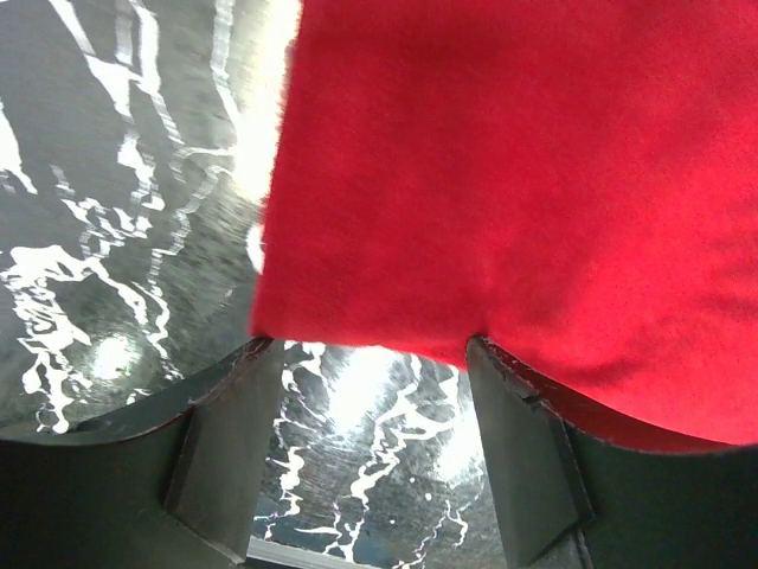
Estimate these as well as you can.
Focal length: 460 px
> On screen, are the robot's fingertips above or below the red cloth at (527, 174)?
below
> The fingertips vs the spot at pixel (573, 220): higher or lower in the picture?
lower
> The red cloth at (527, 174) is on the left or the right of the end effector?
right
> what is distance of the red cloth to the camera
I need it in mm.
114 mm
